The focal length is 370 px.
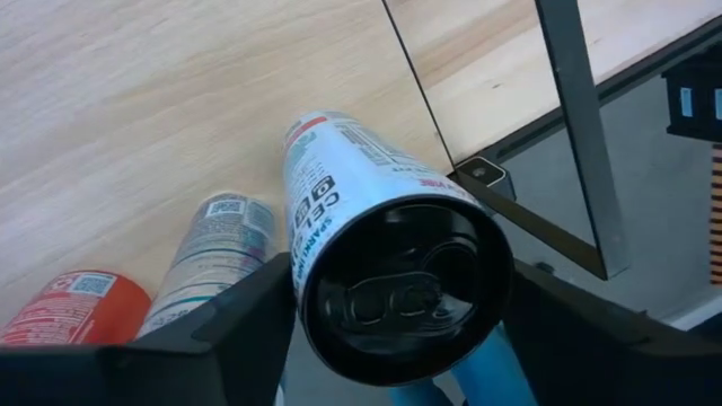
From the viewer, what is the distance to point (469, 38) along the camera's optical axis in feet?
0.875

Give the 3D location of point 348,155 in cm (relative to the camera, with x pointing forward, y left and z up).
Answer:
(11.3, 0.5, 1.6)

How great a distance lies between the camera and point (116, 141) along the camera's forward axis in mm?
197

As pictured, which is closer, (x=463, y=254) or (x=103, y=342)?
(x=463, y=254)

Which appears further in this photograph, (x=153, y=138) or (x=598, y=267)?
(x=153, y=138)

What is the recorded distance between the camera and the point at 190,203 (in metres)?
0.217

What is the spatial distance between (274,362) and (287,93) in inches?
6.43

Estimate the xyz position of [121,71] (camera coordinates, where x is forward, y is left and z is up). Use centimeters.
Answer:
(18.6, 12.5, 7.0)

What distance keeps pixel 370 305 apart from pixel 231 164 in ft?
0.508

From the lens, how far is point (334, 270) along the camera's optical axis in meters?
0.089

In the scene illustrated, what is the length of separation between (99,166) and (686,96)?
69.6 cm

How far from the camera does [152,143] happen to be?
0.201 metres

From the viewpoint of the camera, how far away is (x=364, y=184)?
0.092m

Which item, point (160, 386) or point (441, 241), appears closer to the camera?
point (160, 386)

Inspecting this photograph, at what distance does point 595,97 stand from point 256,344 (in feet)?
0.367

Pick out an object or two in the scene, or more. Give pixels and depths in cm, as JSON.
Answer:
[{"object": "white canned beverage", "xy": [337, 193], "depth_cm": 9.4}, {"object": "grey can", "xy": [214, 254], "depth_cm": 15.8}, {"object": "red can", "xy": [68, 316], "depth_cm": 17.6}]

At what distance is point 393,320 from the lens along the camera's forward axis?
3.71 inches

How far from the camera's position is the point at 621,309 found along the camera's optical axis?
0.071 m
